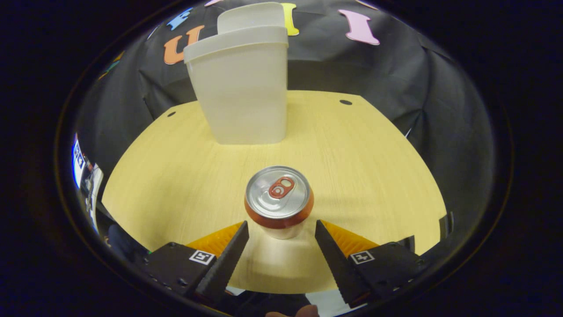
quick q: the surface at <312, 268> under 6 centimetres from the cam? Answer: No.
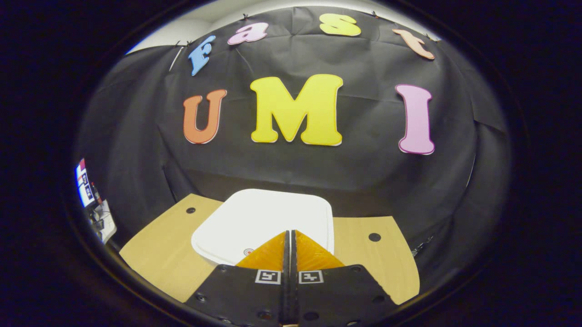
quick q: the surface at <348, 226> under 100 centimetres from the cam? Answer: Yes.
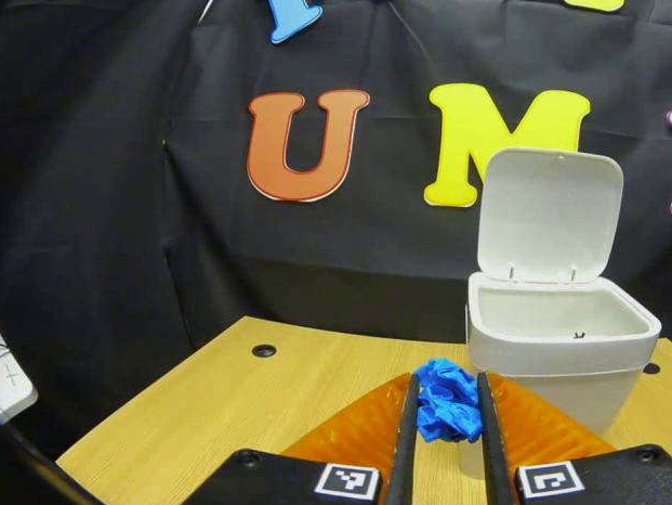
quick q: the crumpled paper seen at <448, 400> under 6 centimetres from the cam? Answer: No.
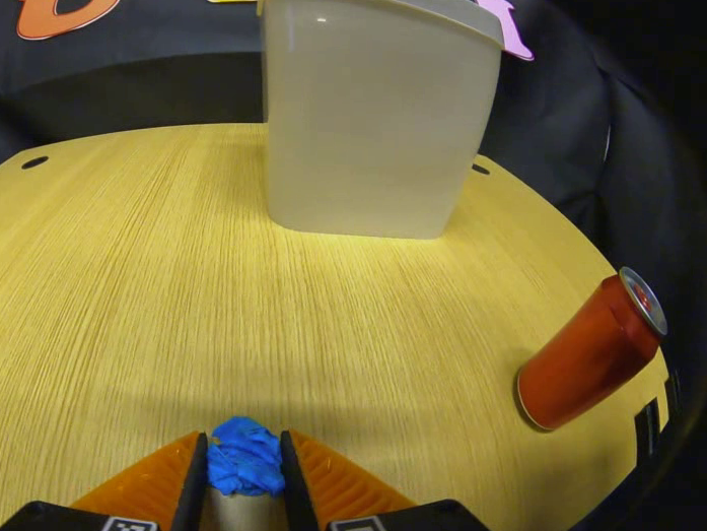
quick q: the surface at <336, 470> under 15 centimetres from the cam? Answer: Yes.
